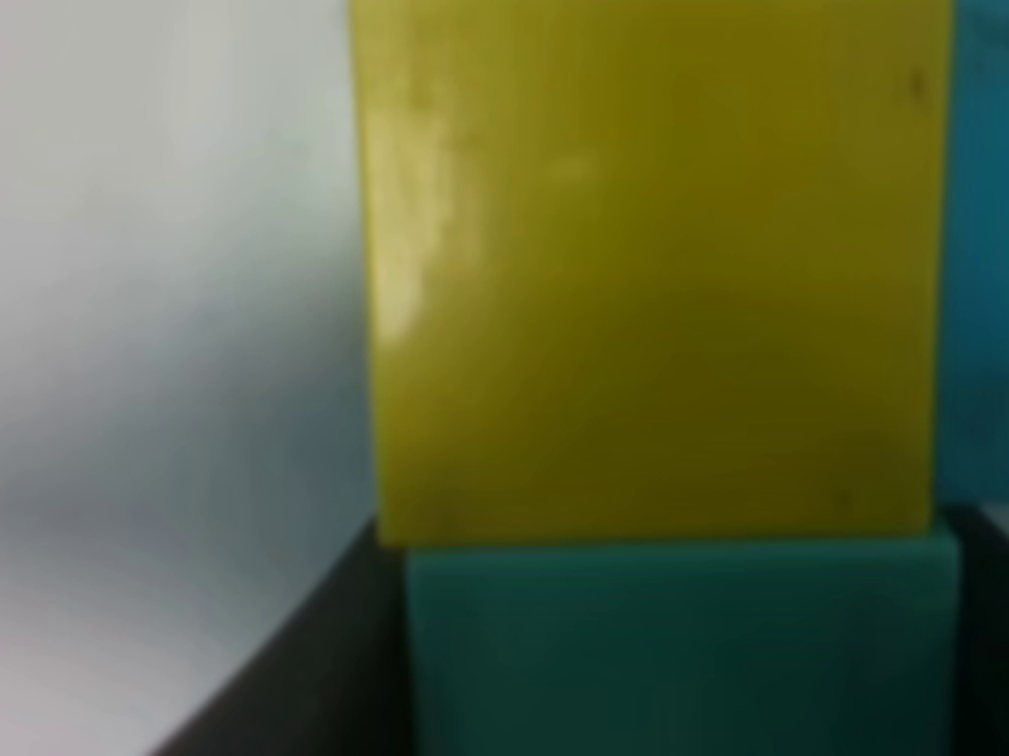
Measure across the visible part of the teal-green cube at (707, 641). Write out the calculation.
True size ≈ 4.1 cm
Edges: (409, 641), (955, 641)
Size in pixels = 955 - 409 = 546 px
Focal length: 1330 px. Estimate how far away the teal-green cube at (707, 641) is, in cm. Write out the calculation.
Distance from the camera = focal length × true size / size in pixels = 1330 × 4.1 / 546 = 10.0 cm
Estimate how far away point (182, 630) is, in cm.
9.7
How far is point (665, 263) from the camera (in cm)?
9.3
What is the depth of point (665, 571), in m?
0.097
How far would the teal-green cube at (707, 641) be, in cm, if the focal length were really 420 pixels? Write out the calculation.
Distance from the camera = focal length × true size / size in pixels = 420 × 4.1 / 546 = 3.2 cm
